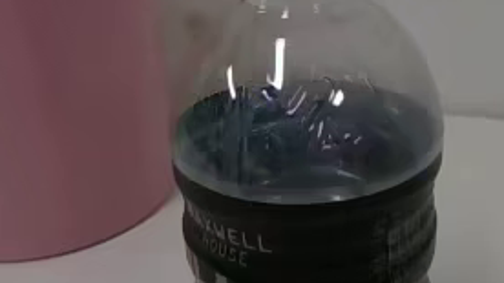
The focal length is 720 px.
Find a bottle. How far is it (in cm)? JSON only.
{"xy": [307, 212], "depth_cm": 15.8}
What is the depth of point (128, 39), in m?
0.326
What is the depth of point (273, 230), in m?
0.162
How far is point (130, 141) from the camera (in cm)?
34.4
